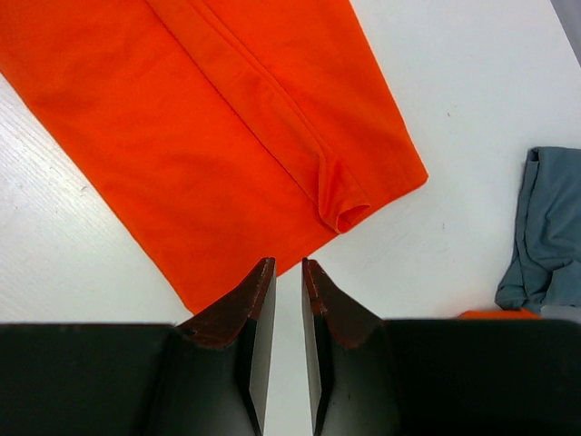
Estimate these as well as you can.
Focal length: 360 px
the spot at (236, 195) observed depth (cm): 33.5
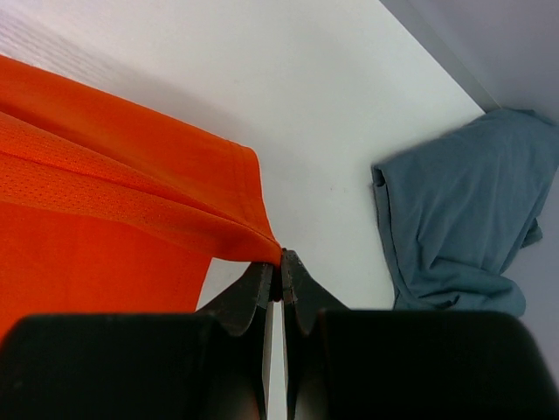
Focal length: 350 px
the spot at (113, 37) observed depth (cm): 18.9
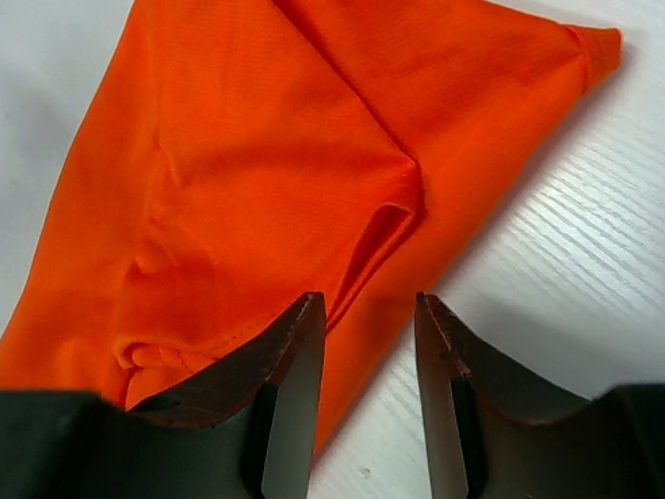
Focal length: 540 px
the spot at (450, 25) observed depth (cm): 15.3
